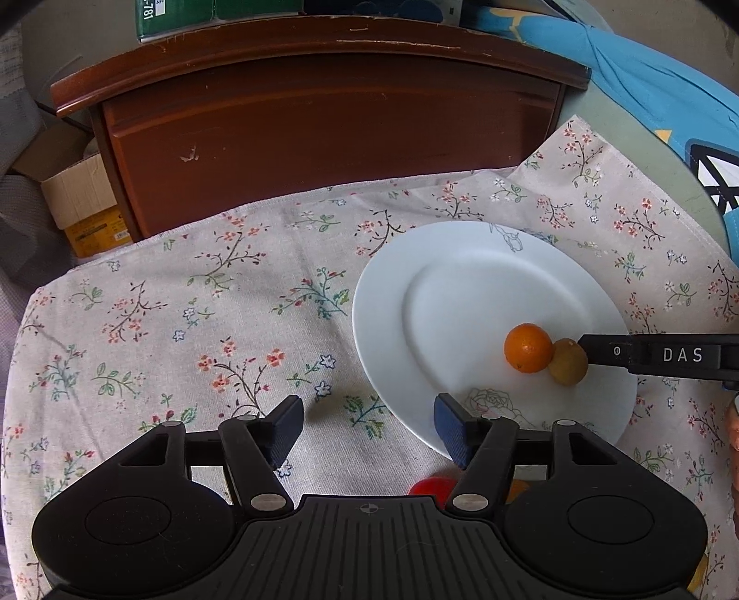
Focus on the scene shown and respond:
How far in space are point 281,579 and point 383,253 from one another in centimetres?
21.6

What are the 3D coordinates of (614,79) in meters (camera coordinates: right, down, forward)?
(0.255, -0.250, 0.223)

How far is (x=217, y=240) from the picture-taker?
25.3cm

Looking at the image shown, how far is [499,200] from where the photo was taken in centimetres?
31.7

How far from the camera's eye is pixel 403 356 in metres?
0.195

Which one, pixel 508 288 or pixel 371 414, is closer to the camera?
pixel 371 414

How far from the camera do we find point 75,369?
0.173m

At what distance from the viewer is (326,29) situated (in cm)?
16.7

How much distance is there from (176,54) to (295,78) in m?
0.090

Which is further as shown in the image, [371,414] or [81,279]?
[81,279]

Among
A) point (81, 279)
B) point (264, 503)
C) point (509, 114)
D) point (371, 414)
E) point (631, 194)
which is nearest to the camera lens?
point (264, 503)

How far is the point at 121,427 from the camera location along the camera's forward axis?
0.513 feet

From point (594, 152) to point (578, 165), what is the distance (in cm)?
2.6

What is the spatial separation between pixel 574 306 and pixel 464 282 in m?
0.093

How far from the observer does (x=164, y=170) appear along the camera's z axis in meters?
0.214

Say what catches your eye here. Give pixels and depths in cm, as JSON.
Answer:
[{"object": "red fruit", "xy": [430, 486], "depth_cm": 14.3}, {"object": "brownish fruit", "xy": [567, 361], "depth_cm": 17.9}]

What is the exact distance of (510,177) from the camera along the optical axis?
0.343 m

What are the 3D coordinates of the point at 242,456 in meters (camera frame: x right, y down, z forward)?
(-0.032, 0.035, 0.079)
